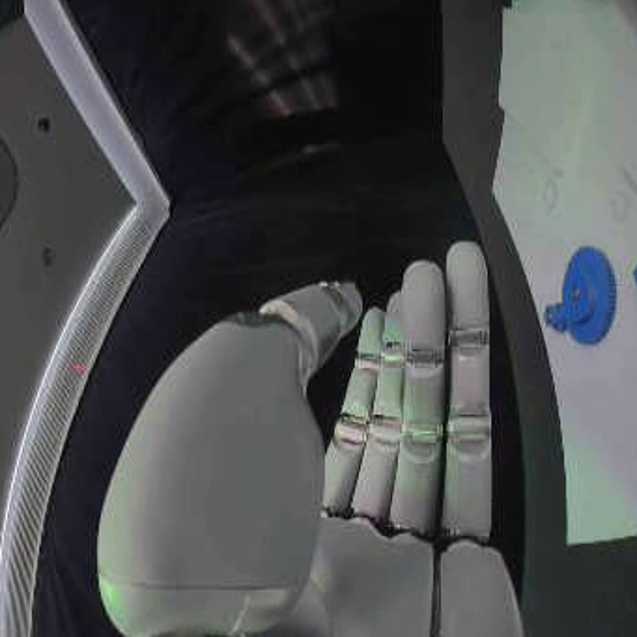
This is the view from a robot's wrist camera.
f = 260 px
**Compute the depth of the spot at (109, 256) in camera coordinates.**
1.21 m.

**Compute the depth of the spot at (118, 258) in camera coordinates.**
1.26 m.

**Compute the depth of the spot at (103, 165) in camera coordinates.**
1.24 m.

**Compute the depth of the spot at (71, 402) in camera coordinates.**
0.89 m.

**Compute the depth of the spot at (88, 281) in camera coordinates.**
1.10 m.

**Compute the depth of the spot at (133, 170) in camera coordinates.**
1.43 m.

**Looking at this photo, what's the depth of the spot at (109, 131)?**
1.28 m.

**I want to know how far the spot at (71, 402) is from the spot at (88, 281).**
0.57 m.

